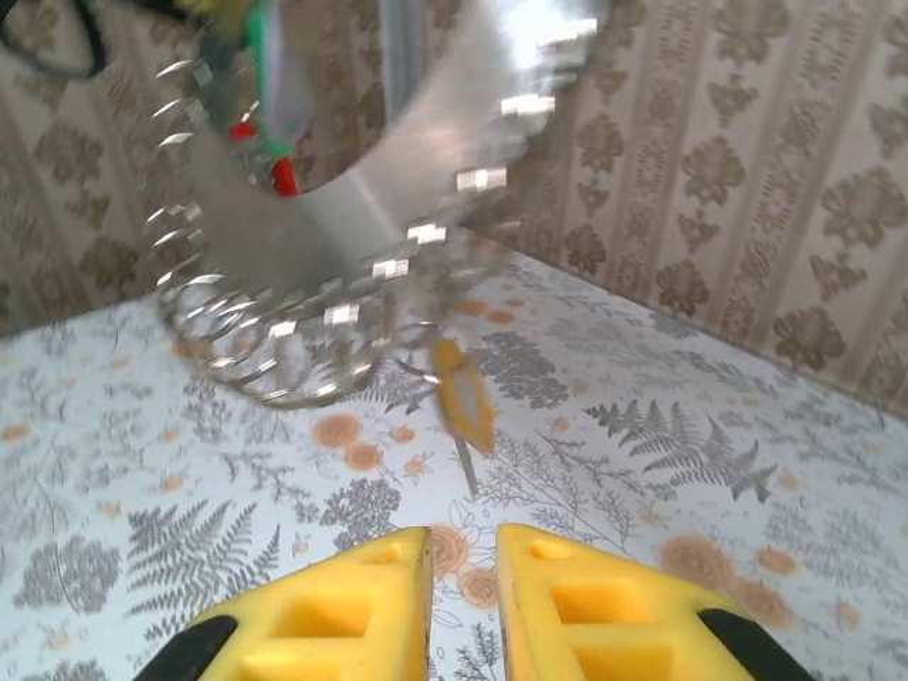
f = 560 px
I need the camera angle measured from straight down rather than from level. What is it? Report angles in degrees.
About 56 degrees.

